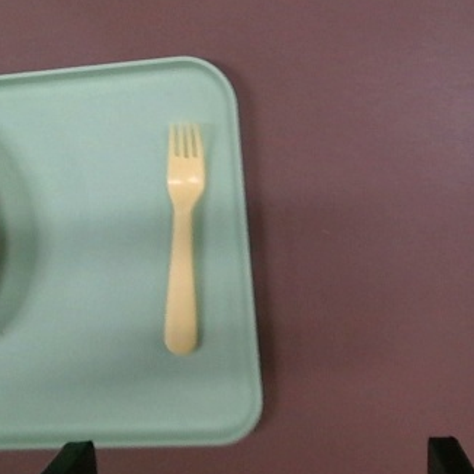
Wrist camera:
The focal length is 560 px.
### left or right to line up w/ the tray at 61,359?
Aligning the TCP with the tray at 61,359 requires a shift to the left.

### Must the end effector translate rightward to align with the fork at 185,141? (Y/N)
N.

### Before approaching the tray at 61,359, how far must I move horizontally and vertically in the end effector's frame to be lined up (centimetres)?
The sideways and vertical offset from the gripper's axis to the tray at 61,359 is 15.9 centimetres left and 5.2 centimetres down.

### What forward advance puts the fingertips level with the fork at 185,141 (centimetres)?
The approach-axis offset between the TCP and the fork at 185,141 is 22.2 centimetres.

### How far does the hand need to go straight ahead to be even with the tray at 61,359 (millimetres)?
The forward distance from the fingertips along the approach axis to the tray at 61,359 is 237 millimetres.

